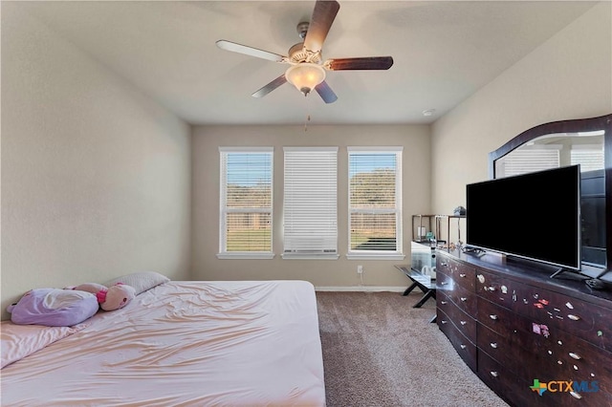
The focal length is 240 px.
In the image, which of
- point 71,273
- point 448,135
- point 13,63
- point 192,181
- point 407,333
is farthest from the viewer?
point 192,181

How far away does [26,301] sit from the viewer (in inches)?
61.6

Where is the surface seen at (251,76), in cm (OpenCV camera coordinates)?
(-56, -131, 249)

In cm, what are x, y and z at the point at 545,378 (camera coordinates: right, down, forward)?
(140, 103, 140)

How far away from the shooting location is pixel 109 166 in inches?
94.3

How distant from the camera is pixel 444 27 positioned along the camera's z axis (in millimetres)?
1801

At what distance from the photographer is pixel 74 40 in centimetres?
197

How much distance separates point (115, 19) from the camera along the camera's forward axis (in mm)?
1743

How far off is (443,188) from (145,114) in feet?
13.5

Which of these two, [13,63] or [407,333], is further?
[407,333]

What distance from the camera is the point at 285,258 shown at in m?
3.99

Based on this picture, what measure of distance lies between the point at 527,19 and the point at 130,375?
130 inches

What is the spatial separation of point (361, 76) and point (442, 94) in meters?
1.13

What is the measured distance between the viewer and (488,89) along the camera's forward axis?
8.55ft

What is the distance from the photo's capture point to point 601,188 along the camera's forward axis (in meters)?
1.50

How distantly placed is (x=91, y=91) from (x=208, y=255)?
266 centimetres

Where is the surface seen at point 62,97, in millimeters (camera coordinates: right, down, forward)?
(-1966, -854, 1938)

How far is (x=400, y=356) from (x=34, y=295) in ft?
9.41

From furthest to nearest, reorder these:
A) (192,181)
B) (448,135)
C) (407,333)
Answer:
(192,181)
(448,135)
(407,333)

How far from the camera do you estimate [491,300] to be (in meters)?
1.82

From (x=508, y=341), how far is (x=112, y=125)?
387 cm

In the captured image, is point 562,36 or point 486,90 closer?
point 562,36

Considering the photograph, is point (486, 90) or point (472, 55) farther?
point (486, 90)
